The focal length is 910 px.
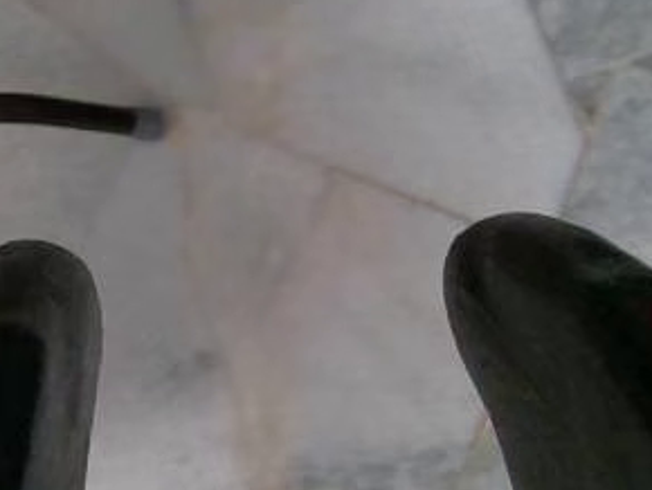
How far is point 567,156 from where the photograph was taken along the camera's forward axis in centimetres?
71.4

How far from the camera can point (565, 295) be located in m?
0.085

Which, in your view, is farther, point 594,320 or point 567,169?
point 567,169

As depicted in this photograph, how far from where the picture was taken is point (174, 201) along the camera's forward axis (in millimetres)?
675

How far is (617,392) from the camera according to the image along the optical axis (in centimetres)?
7.4

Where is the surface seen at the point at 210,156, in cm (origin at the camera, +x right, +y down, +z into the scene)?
(-8.8, -6.7, 68.6)

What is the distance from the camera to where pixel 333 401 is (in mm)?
654

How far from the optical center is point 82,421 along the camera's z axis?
0.080 metres

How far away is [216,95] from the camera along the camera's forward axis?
27.45 inches

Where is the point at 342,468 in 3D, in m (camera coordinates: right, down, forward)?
(0.010, 0.157, 0.646)

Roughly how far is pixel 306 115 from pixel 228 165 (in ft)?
0.234

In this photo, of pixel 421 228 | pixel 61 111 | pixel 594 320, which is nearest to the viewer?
pixel 594 320

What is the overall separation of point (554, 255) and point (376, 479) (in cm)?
57.8

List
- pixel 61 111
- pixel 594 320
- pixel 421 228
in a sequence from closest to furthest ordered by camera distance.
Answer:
1. pixel 594 320
2. pixel 61 111
3. pixel 421 228

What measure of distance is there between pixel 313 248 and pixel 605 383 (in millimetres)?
602

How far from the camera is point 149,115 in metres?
0.686

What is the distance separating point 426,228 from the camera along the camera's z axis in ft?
2.260

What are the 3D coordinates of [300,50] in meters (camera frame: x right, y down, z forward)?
(-0.021, -0.151, 0.712)

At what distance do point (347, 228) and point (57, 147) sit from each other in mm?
229

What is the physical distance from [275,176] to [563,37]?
249 mm

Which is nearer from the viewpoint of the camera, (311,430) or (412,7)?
(311,430)

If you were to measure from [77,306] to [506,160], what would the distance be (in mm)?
642

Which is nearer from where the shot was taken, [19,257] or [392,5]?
[19,257]
